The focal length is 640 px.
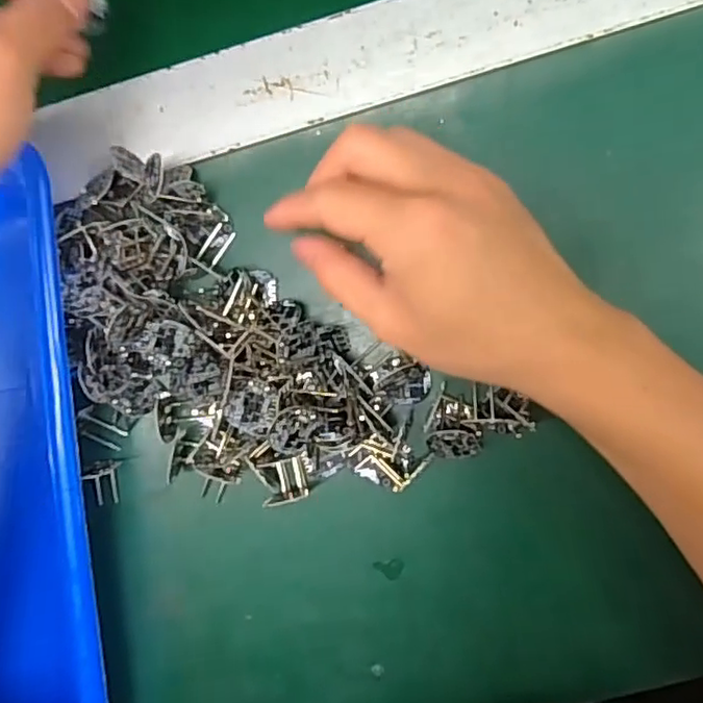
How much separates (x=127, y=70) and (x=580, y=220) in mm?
247

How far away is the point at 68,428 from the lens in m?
0.31

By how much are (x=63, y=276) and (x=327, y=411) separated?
0.14 metres

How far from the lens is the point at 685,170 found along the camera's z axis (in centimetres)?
28.7

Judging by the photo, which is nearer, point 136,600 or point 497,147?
point 497,147

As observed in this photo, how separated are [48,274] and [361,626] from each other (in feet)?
0.72

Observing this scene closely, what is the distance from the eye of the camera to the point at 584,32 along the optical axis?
0.925ft

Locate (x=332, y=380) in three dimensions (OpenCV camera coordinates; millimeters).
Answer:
(-8, 11, 302)

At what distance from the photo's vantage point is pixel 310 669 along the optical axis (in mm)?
330

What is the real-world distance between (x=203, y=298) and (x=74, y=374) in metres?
0.07

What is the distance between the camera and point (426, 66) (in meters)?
0.29

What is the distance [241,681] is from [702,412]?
0.794ft

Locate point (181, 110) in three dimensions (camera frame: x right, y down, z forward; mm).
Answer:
(-85, -122, 310)

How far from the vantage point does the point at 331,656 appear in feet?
1.08

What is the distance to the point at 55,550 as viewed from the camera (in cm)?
31.5

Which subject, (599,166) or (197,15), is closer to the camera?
(599,166)

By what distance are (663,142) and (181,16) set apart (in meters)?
0.26

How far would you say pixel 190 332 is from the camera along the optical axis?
30.4 centimetres

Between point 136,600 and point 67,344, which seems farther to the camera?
point 136,600

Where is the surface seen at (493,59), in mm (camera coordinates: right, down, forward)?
(68, -141, 288)

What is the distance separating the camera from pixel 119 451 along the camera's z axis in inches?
13.15
